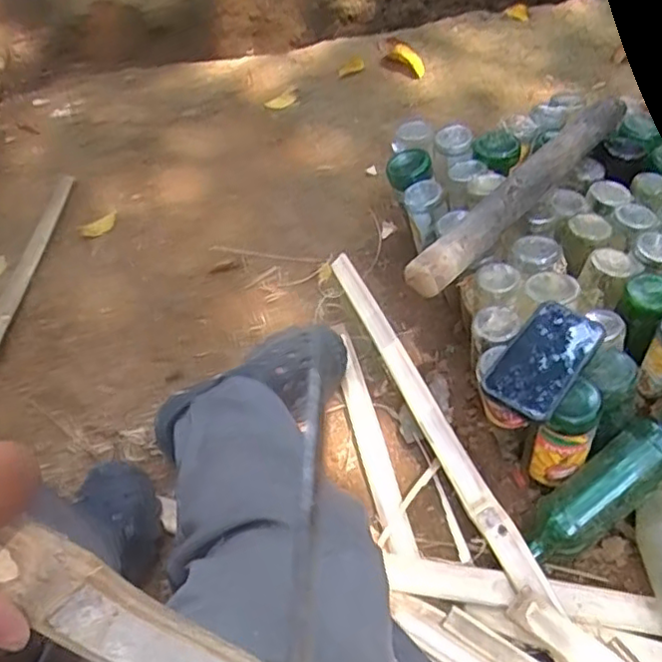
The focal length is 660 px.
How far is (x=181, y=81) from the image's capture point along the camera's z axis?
1419 millimetres

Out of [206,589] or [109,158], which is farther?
[109,158]

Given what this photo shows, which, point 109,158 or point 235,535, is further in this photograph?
point 109,158

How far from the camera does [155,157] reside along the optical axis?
1282 millimetres

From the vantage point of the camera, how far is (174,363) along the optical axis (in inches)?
39.70

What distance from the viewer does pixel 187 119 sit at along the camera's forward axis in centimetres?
135.0

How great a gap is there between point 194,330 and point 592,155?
25.78 inches

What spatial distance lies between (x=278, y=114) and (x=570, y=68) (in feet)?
2.236

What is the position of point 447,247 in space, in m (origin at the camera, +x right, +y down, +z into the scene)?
(0.138, -0.099, 0.780)

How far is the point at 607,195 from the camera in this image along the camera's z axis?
944 millimetres

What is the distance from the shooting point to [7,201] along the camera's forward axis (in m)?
1.225

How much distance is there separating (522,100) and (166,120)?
30.23 inches

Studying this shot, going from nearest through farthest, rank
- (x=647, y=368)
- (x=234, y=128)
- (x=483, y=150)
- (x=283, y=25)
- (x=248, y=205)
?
(x=647, y=368) < (x=483, y=150) < (x=248, y=205) < (x=234, y=128) < (x=283, y=25)

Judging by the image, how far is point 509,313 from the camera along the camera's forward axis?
2.636 ft

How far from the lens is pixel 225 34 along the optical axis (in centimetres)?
174.0

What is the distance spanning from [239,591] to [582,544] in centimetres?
48.2

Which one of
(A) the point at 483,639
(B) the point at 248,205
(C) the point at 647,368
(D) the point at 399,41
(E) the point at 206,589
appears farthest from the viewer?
(D) the point at 399,41

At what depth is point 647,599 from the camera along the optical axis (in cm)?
74.3

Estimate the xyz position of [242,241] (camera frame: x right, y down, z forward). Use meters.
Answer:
(-0.154, -0.156, 1.145)

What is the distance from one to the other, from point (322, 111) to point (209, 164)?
27.1 centimetres

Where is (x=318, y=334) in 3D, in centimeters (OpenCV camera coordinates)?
(-1.8, 0.5, 92.2)

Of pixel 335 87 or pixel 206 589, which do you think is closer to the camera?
pixel 206 589

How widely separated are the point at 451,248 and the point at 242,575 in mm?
480
